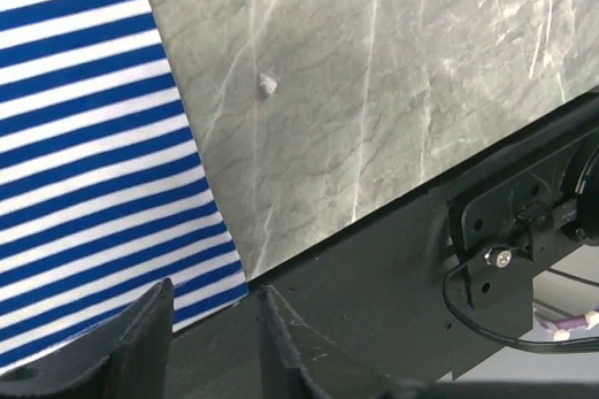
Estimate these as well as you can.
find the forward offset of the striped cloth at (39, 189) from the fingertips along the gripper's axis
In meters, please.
0.029m.
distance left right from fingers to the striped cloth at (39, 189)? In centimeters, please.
6.1cm left.
